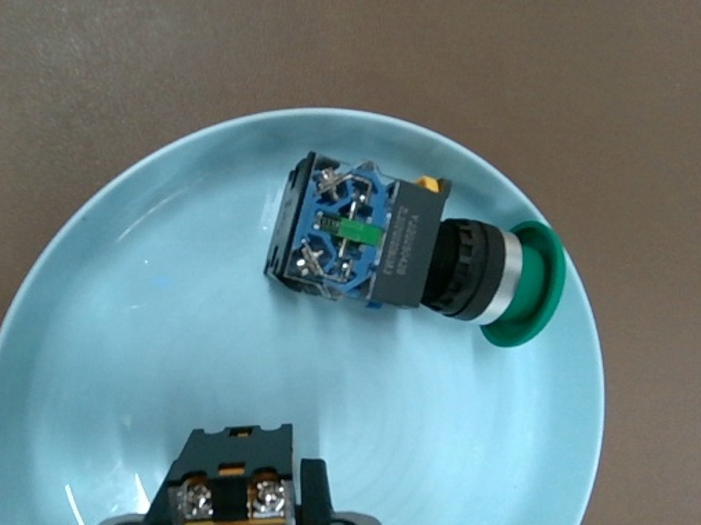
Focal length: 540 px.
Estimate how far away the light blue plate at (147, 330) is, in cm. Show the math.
Physical size ≈ 17.2 cm
Edges: (9, 314), (600, 363)
Size in the image = √((600 - 9)² + (363 - 314)²) = 593 px
Depth = focal length · physical size / size in the image = 540 · 17.2 / 593 = 15.7 cm
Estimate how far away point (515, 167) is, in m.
0.180
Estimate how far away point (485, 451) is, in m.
0.182
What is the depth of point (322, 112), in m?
0.142
